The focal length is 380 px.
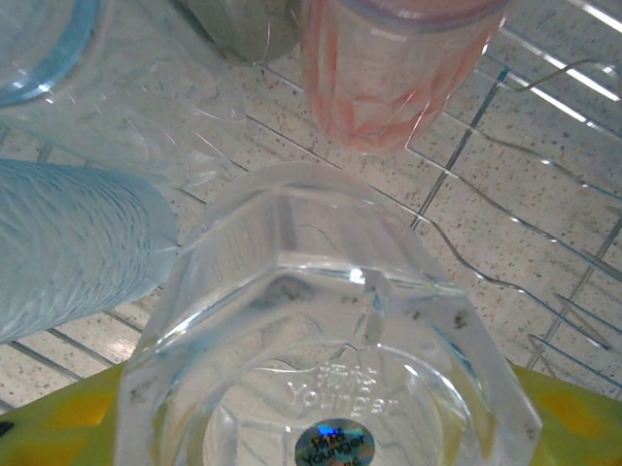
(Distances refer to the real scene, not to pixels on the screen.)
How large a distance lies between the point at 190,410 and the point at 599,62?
31.4 cm

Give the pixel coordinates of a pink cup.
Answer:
[398, 68]

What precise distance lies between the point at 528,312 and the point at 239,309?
0.257 m

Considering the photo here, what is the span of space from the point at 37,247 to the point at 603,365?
1.096 feet

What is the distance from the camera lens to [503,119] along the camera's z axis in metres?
0.251

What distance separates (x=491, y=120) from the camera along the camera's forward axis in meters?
0.251

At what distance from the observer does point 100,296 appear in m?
0.172

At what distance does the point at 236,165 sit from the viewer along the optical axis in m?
0.256

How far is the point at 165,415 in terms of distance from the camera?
63mm

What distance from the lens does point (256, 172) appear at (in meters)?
0.251

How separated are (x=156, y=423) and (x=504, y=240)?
0.820 ft

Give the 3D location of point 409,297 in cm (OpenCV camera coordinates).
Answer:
(1.7, 1.0, 6.5)

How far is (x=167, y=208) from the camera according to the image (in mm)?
235

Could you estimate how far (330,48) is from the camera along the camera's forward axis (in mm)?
134

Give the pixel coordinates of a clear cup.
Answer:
(330, 368)

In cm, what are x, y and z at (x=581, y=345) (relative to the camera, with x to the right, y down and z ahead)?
(18.6, 7.5, 26.0)

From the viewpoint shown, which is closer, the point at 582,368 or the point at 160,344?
the point at 160,344

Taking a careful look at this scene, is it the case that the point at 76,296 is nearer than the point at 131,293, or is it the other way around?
the point at 76,296

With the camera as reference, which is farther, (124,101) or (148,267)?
(148,267)
